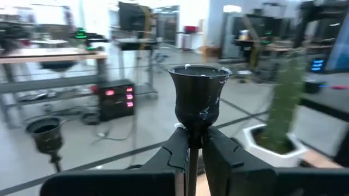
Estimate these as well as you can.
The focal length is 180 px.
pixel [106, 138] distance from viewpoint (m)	2.02
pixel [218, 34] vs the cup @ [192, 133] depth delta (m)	5.65
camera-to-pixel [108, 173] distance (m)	0.04
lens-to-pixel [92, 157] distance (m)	1.73
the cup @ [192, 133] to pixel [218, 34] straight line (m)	6.20
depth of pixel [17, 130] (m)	2.09
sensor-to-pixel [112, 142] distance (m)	1.96
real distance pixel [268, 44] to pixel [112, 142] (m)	4.37
